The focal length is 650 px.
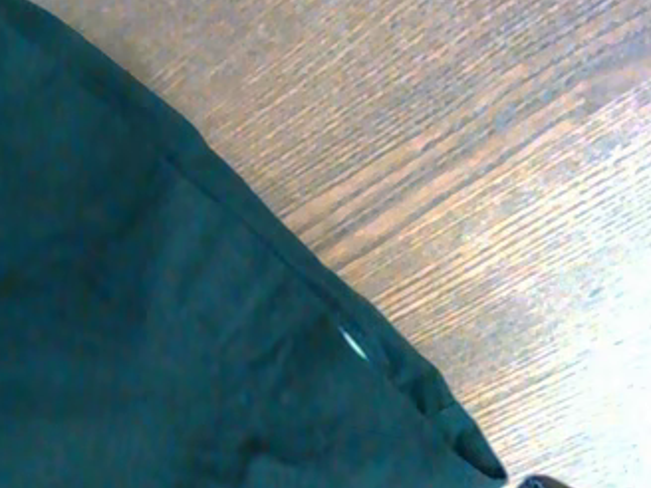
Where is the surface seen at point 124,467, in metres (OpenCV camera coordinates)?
(-0.090, 0.101, 0.276)

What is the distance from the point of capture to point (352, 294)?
0.842ft

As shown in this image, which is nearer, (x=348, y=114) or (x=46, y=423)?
(x=348, y=114)

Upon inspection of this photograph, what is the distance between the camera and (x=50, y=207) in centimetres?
27.4

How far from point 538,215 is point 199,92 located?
5.43 inches

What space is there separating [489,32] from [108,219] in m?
0.17

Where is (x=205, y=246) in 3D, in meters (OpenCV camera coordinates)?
(-0.050, 0.001, 0.262)

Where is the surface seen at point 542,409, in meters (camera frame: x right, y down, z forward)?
(0.077, 0.061, 0.249)

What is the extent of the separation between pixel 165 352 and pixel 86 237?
0.204ft

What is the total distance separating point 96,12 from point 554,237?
0.20 metres

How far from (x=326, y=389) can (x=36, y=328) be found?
137 mm

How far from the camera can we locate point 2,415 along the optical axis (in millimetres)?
286

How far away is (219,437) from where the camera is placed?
0.872ft

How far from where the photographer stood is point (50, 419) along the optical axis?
0.925 ft

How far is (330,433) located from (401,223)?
87mm

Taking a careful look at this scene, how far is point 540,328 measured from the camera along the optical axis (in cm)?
24.8

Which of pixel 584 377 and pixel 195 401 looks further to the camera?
pixel 195 401

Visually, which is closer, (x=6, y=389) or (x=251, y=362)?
(x=251, y=362)

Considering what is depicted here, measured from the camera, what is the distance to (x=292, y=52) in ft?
0.84

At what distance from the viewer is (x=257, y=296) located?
26.0 centimetres

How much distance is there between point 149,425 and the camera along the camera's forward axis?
0.895 feet
